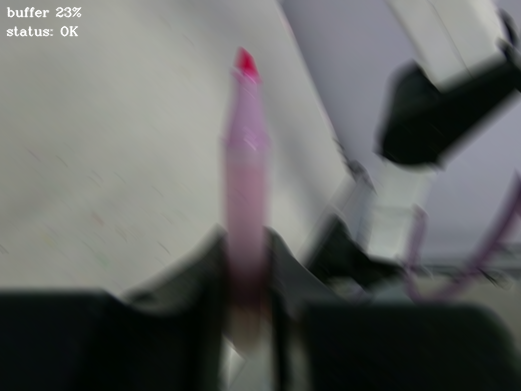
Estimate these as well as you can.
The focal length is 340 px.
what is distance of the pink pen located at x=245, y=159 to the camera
0.098 metres
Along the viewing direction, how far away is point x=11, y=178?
0.275 metres
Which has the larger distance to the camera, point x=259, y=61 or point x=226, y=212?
Point x=259, y=61
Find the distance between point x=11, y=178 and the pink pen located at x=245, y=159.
0.266 metres
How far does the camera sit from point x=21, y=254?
0.272 metres
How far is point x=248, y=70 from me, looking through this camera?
0.098 metres
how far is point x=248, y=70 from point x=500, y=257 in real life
0.838 metres
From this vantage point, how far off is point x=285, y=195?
0.557 metres
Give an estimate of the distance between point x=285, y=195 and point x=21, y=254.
0.373 metres
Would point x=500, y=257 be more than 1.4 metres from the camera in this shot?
No
